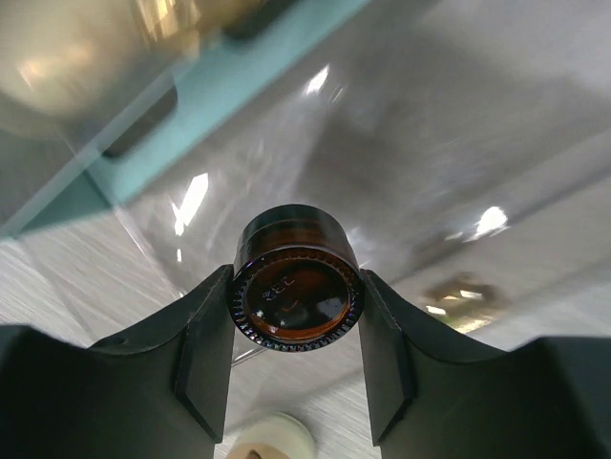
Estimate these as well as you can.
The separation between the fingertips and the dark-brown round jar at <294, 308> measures 0.023 m.
